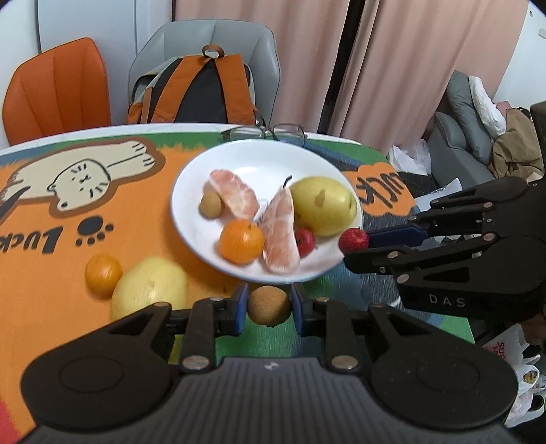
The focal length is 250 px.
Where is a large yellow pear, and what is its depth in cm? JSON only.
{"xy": [325, 204], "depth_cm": 23.6}
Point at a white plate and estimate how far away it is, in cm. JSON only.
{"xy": [264, 164], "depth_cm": 32.6}
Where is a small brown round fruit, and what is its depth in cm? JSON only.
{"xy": [268, 307], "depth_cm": 13.4}
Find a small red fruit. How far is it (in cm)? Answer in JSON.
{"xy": [353, 239], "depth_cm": 18.4}
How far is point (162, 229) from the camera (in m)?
0.265
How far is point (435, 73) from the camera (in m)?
1.232
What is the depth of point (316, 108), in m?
1.459
